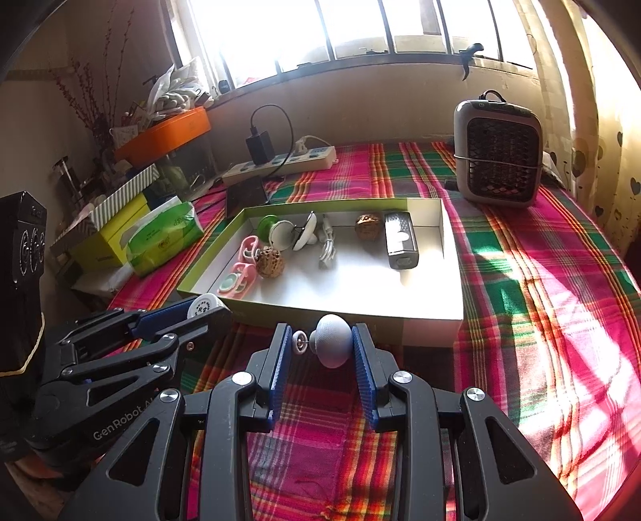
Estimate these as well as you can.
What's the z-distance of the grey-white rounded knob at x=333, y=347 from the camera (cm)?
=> 10.6 centimeters
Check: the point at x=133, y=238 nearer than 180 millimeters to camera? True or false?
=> False
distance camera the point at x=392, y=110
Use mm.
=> 470 millimeters
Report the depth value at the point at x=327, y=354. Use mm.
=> 106 millimeters
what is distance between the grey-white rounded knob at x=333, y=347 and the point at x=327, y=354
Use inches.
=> 0.2 inches
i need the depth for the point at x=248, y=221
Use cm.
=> 31.6 centimeters
